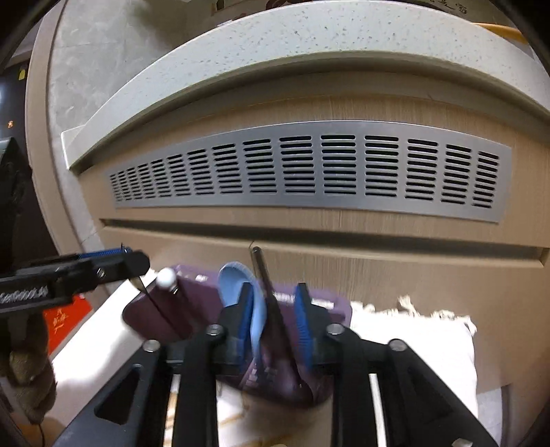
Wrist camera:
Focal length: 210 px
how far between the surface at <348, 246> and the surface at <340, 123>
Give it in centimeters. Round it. 13 centimeters or so.
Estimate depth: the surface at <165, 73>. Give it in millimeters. 152 millimeters, roughly.
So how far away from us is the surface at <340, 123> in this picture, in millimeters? I'd say 156 millimeters.
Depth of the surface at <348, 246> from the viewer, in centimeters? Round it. Depth: 22 centimeters.
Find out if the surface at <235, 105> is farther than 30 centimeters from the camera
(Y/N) N
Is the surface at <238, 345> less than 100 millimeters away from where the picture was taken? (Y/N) Y
